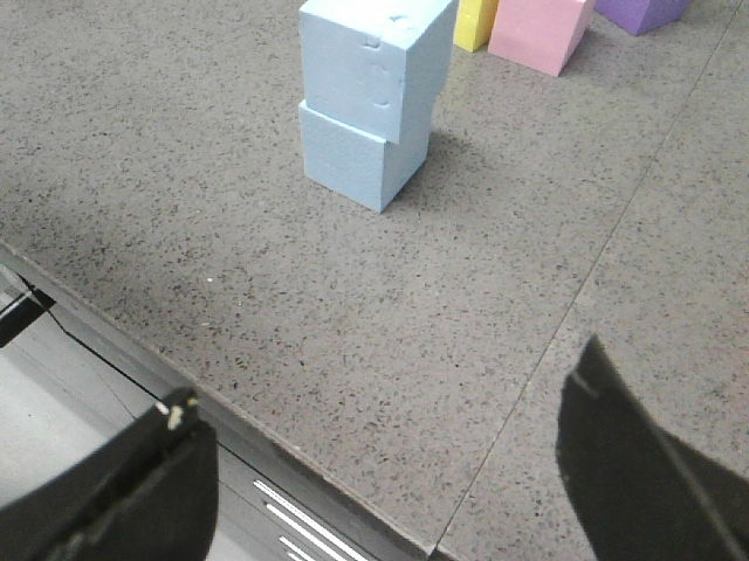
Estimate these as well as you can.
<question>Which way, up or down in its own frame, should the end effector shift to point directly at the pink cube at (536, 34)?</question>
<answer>Up.</answer>
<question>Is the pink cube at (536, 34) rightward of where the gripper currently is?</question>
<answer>yep</answer>
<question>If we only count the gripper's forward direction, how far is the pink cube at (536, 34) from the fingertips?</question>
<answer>Approx. 14.6 inches.</answer>
